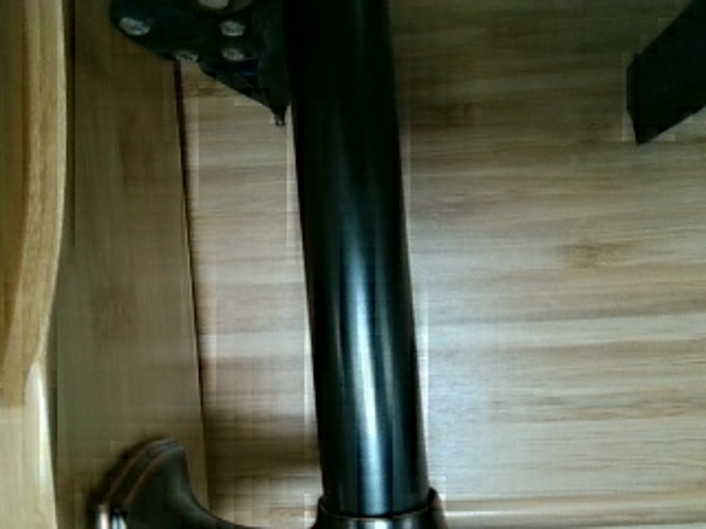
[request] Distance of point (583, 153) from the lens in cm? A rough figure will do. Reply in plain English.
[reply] It's 21cm away.
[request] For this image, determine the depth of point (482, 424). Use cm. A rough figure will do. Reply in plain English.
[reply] It's about 21cm away.
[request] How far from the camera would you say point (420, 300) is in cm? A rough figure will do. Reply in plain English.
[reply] It's about 21cm away.
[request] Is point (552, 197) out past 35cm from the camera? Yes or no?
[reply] no
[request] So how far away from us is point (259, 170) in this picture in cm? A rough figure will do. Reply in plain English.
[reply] Close to 21cm.
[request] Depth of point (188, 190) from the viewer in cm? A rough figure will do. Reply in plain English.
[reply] 21cm or so.
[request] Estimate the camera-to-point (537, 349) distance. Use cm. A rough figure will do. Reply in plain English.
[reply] The depth is 21cm.
